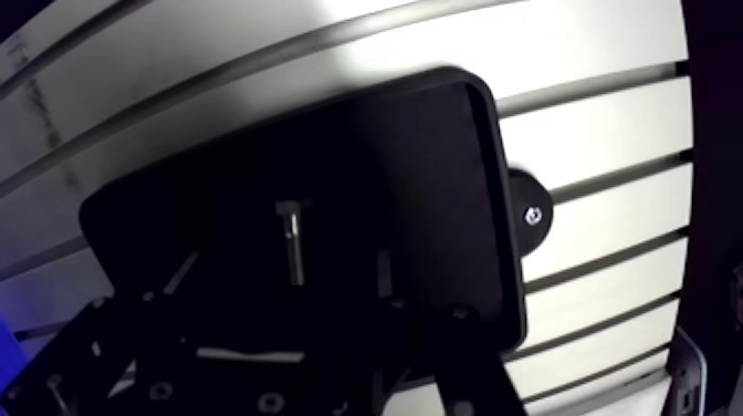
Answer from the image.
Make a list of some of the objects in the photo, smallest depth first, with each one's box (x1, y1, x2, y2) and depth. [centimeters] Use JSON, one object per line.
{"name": "silver metal bolt", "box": [149, 382, 174, 402], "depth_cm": 8.1}
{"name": "silver metal bolt", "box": [276, 200, 305, 287], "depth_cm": 17.3}
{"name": "black plastic tray", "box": [80, 67, 526, 352], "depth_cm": 18.2}
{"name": "silver metal bolt", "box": [524, 207, 543, 226], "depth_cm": 18.7}

